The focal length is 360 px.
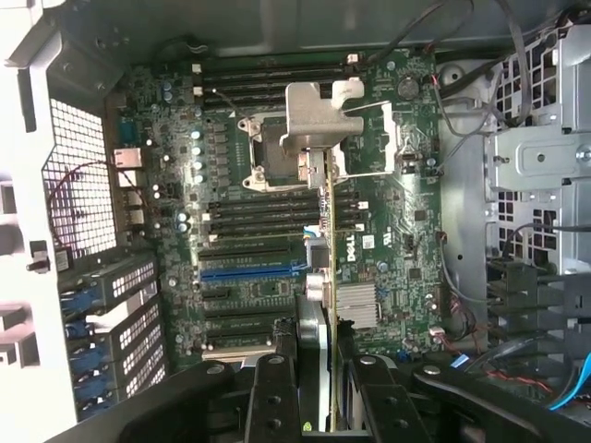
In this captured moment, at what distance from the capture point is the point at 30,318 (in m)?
0.378

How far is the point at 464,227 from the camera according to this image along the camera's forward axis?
38.2cm

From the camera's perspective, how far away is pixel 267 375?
0.097m

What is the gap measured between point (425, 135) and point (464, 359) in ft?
0.679

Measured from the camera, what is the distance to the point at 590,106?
0.918 feet

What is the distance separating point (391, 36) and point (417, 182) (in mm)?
137

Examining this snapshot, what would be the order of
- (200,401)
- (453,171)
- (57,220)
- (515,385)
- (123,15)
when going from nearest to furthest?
1. (200,401)
2. (57,220)
3. (123,15)
4. (515,385)
5. (453,171)

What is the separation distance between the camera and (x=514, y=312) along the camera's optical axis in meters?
0.298

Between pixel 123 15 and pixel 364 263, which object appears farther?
pixel 364 263

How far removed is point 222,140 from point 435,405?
301 mm

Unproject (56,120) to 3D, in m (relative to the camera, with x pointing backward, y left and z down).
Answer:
(-0.245, 0.162, -0.072)

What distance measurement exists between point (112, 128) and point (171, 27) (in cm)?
10.4

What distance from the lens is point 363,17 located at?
28.4 centimetres

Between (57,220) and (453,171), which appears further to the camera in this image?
(453,171)

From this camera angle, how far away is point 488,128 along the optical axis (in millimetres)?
369

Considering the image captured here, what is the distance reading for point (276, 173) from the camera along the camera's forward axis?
353 mm

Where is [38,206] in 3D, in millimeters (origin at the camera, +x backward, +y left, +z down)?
(-205, 146, -11)

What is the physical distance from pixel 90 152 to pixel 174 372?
0.228m

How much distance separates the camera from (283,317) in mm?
367

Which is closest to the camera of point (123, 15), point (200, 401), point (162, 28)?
point (200, 401)

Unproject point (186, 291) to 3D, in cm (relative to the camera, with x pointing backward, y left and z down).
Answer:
(-36.4, 10.8, 6.5)

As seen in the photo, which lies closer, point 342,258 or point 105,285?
point 105,285

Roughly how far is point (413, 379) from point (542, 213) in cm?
27.8
